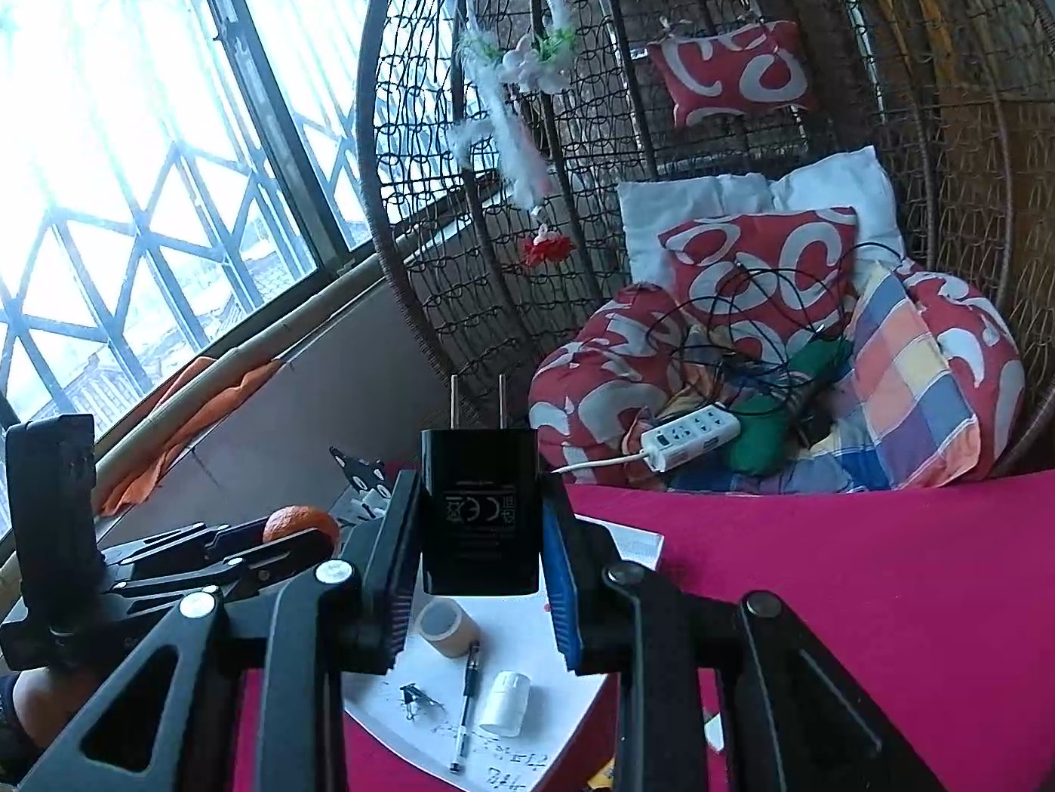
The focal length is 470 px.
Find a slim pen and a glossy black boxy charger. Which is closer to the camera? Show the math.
Slim pen: at (469, 698), depth: about 37.3 cm
Glossy black boxy charger: at (481, 510), depth: about 11.1 cm
Comparison: 11.1 < 37.3
Closer: glossy black boxy charger
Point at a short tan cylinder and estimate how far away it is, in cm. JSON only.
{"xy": [447, 627], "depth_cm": 41.8}
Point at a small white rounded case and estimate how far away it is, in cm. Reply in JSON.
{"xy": [507, 702], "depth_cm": 33.3}
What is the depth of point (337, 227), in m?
0.831
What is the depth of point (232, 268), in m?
0.787
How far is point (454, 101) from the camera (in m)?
0.668
